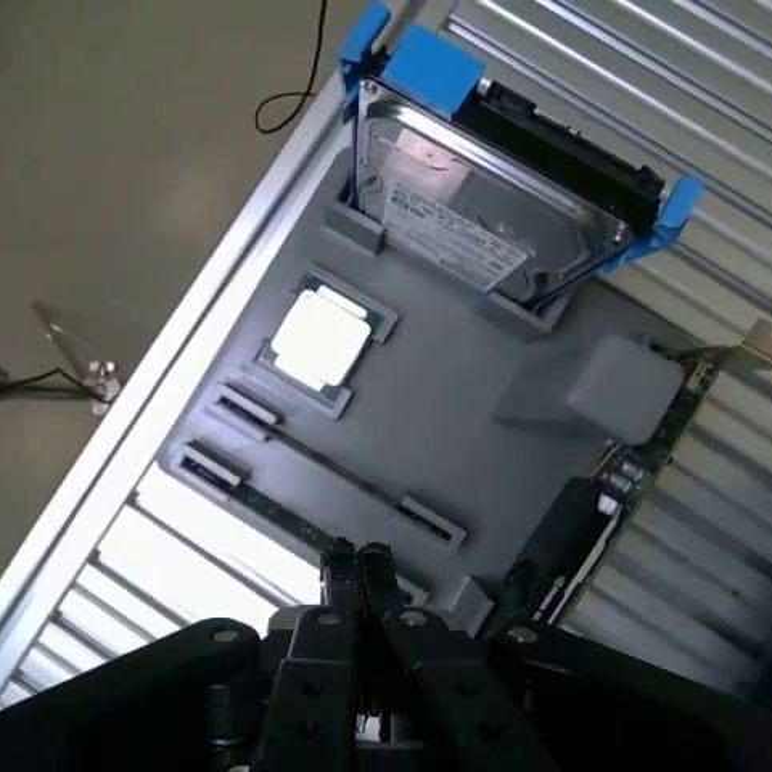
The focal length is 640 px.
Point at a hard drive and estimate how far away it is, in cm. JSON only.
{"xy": [494, 193], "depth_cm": 21.2}
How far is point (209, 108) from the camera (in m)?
1.236
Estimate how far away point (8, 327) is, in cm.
123.6
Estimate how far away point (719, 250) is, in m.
0.339
